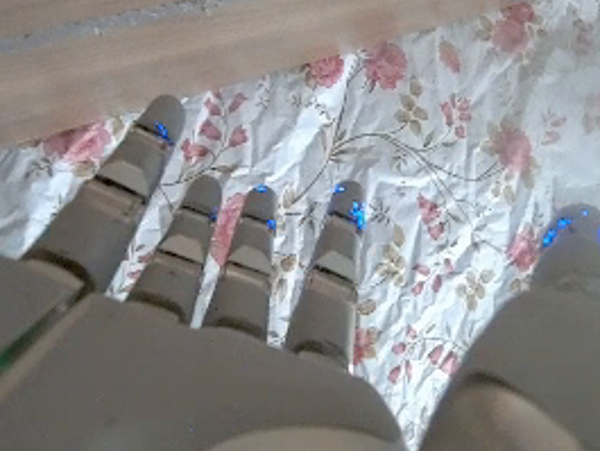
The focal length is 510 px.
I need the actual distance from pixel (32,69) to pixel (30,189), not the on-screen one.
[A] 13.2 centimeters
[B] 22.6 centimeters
B
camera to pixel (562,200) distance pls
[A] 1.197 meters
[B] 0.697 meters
B
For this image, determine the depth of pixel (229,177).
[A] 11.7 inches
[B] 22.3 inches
B
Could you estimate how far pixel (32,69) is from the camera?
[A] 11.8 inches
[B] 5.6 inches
A
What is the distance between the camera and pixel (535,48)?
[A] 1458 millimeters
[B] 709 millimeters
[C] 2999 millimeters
B
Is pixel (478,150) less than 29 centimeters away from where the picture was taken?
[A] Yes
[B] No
B
